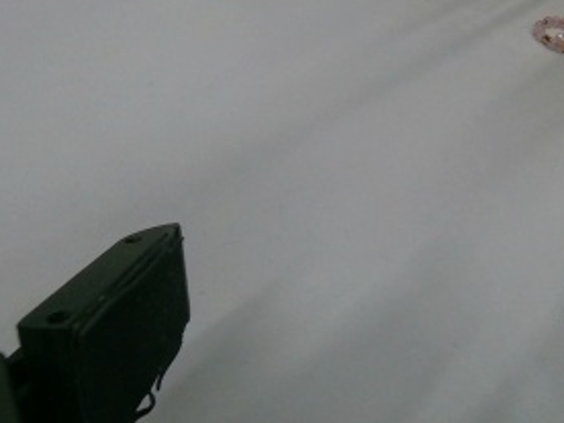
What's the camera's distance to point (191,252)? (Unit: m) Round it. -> 0.14
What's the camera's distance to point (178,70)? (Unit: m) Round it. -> 0.19
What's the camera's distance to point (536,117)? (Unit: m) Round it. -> 0.18
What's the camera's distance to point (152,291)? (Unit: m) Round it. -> 0.08
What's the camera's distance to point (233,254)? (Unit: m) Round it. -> 0.14
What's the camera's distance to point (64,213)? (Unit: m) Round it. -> 0.15
